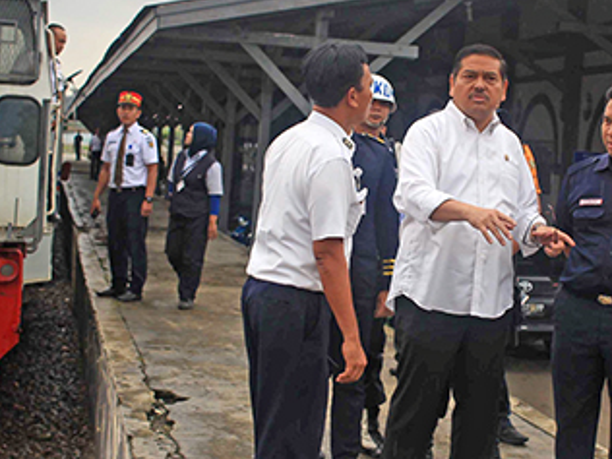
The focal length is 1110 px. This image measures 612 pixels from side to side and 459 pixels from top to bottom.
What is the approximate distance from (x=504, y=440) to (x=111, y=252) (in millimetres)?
5119

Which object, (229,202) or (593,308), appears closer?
(593,308)

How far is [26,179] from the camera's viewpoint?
7.39 m

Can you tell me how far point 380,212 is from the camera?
5.00m

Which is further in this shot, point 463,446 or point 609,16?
point 609,16

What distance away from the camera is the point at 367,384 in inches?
212

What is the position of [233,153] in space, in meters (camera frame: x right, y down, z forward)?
(-1.23, -1.30, 19.47)

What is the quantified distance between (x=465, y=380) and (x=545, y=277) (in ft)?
27.0

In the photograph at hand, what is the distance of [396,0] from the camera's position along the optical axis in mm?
12972

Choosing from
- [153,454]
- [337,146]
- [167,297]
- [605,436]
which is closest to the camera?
[337,146]

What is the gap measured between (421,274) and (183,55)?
10366 mm

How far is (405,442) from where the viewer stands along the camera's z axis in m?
4.10

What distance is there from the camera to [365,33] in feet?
47.5

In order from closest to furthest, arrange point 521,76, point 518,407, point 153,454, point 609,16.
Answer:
1. point 153,454
2. point 518,407
3. point 609,16
4. point 521,76

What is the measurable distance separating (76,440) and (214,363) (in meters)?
1.20

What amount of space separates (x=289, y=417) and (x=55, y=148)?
5938mm

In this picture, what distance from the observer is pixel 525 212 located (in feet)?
14.0

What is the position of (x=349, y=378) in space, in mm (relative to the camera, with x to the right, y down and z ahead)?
(141, 481, 3593)

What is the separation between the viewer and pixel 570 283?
4.20m

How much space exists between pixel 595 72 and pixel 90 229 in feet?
28.7

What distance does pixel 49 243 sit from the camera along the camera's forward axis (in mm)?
11111

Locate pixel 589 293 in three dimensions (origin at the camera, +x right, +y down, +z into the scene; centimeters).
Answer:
(108, 24, 415)
